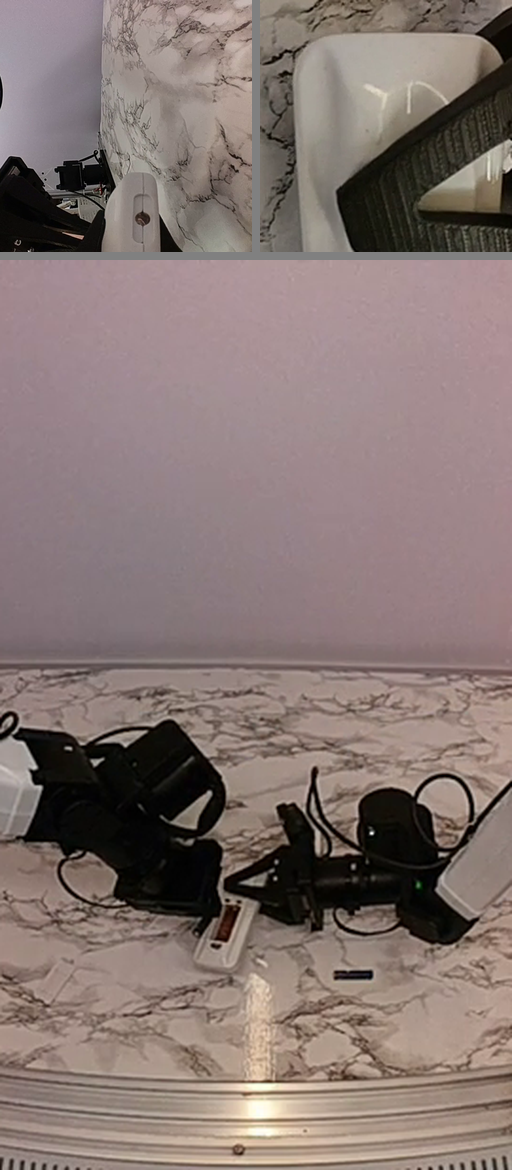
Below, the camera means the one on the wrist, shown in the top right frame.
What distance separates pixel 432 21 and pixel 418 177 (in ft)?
0.335

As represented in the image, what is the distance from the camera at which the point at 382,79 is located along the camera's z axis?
91 mm

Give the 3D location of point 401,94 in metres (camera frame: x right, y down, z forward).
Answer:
(0.003, -0.007, 0.092)

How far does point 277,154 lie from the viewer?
5.85 inches

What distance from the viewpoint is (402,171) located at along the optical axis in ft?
0.276

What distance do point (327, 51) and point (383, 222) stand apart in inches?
1.45

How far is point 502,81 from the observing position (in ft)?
0.271

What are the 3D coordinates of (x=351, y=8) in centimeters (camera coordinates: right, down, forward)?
(-1.2, -4.3, 15.8)

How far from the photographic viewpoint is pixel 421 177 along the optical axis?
85mm

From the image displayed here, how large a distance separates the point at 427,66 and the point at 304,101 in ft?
0.089

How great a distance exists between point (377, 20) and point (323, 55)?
3.00 inches

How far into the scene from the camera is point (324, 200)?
9.3 cm

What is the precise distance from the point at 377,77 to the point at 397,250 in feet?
0.117

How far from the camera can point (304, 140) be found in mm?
92

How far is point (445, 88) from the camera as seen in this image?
94 millimetres

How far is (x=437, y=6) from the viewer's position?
0.566 feet

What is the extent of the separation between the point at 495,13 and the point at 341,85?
11.8 centimetres

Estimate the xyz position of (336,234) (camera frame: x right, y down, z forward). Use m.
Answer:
(-0.011, 0.024, 0.094)
